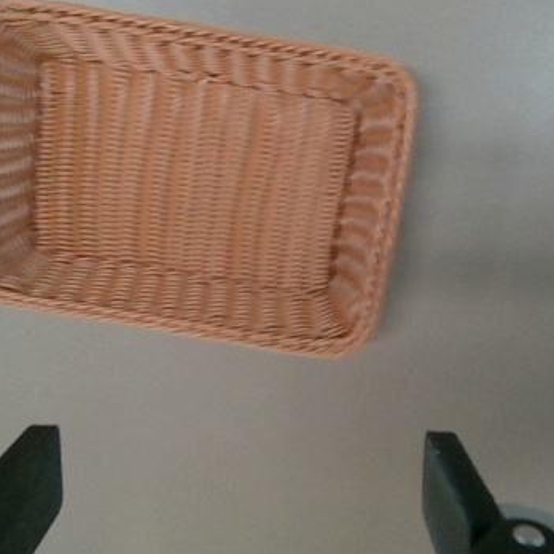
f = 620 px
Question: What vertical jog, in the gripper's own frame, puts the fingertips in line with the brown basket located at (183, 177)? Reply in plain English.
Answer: For the arm to point straight at the brown basket located at (183, 177), its up/down shift in the tool frame is 3.0 inches up.

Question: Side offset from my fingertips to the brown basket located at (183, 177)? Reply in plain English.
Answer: The TCP must translate sideways to align with the brown basket, by 3.0 inches left.

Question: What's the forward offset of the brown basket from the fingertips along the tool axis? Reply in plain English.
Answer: The forward offset of the brown basket from the gripper's fingertips along the approach axis is 15.3 inches.

